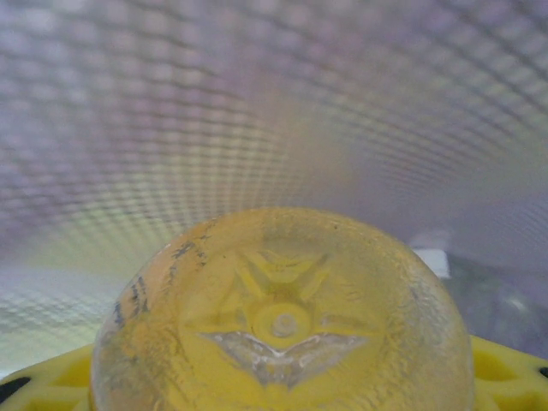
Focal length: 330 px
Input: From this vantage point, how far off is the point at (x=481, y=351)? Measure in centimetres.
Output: Maybe 6.9 cm.
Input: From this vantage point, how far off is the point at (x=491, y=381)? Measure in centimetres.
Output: Maybe 5.9 cm.
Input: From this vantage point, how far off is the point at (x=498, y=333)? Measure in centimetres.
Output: Maybe 21.7 cm.
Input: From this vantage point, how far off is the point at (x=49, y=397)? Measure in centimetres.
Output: Maybe 5.7 cm.
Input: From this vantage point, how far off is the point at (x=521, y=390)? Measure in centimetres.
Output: Maybe 5.6 cm.
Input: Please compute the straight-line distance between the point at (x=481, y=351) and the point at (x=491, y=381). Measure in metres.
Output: Around 0.010 m.
